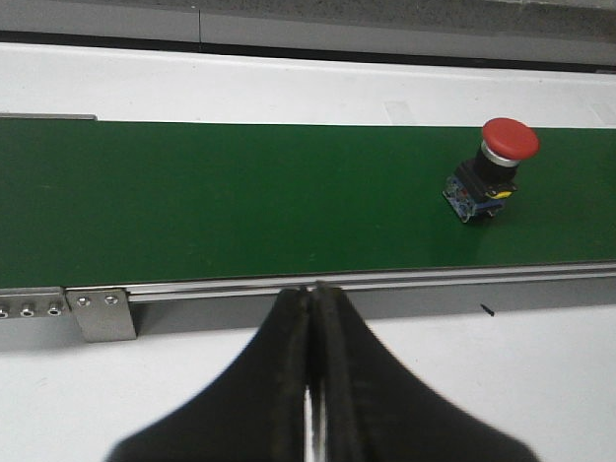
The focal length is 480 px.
What depth does the camera see the spot at pixel x=361, y=224 at?
[A] 35.2 cm
[B] 23.4 cm
[C] 15.6 cm
[A]
Between the spot at pixel x=435, y=51 and the spot at pixel x=228, y=57, what's the distance?
[A] 4.8 cm
[B] 14.9 cm
[C] 8.5 cm
[D] 26.3 cm
[D]
Compute the depth of the spot at pixel x=435, y=51 in camera coordinates.
[A] 133.8 cm
[B] 61.3 cm
[C] 28.1 cm
[B]
Find the distance between the spot at pixel x=228, y=57 and the camera.
[A] 311.3 cm
[B] 100.1 cm
[C] 56.8 cm
[D] 176.5 cm
[C]
depth from camera for the spot at pixel x=523, y=418
[A] 35.5 cm
[B] 13.3 cm
[C] 21.7 cm
[D] 58.0 cm
[A]
